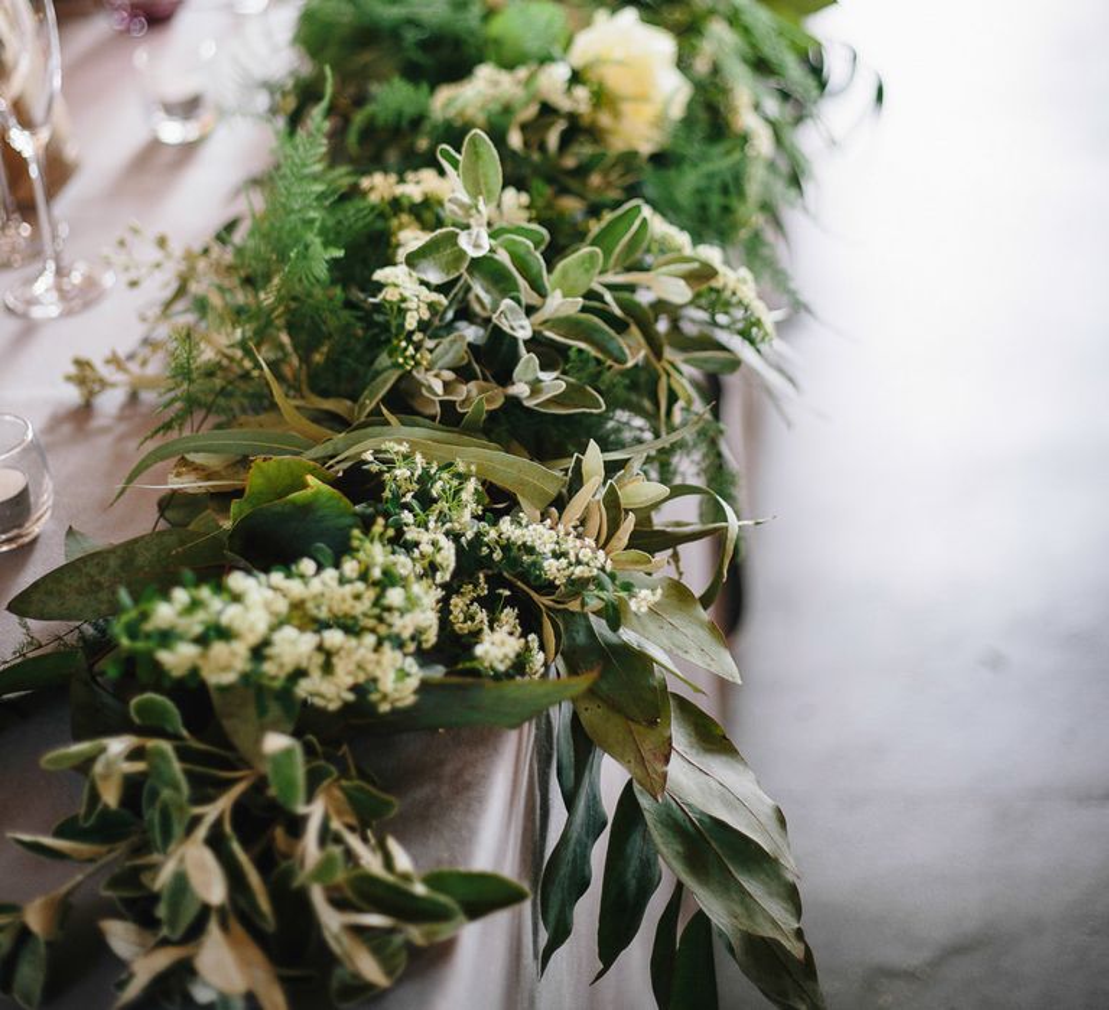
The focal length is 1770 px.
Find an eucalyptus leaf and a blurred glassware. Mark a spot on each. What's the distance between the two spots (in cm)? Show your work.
Eucalyptus leaf: at (117, 573), depth ≈ 75.2 cm
Blurred glassware: at (178, 85), depth ≈ 125.4 cm
Difference across the image ≈ 33.6 cm
Depth difference = 125.4 − 75.2 = 50.2 cm
Total distance = √(difference across the image² + depth difference²) = √(33.6² + 50.2²) = 60.4 cm
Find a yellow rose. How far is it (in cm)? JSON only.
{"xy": [631, 78], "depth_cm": 114.4}
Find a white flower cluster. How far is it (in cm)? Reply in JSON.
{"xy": [302, 628], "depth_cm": 66.3}
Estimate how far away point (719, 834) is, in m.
0.745
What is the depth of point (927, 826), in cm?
124.9
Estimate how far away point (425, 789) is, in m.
0.737
